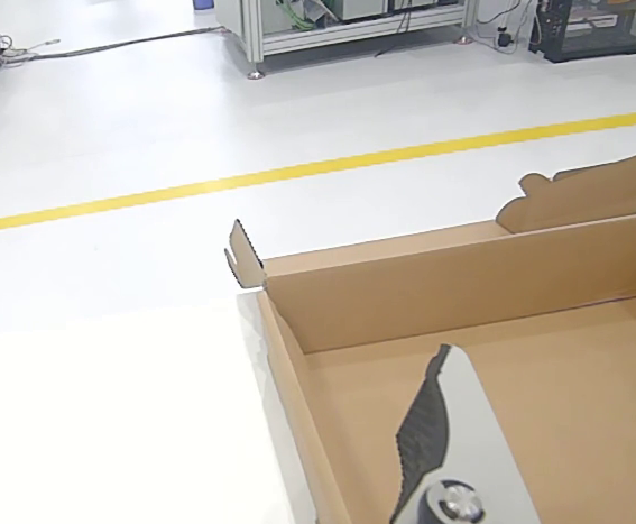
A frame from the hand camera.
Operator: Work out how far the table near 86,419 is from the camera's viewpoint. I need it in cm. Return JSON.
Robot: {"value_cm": 35.9}
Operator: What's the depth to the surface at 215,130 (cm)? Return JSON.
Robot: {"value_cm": 245.9}
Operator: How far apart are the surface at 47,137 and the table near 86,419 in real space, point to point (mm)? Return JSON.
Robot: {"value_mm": 2587}
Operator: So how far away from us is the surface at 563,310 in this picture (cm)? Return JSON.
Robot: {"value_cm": 46.8}
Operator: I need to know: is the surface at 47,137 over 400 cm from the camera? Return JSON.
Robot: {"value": false}
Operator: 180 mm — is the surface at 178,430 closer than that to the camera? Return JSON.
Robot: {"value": false}
